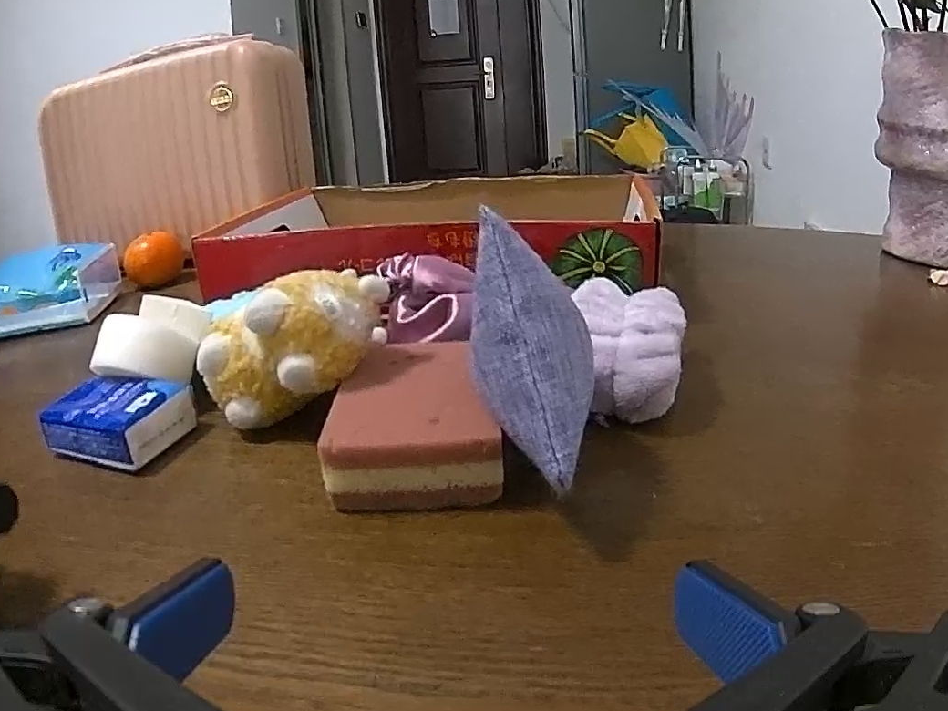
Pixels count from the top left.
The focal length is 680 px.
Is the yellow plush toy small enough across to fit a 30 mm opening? No.
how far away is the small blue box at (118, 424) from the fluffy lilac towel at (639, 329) ~251 mm.
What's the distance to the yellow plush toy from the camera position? ~283 mm.
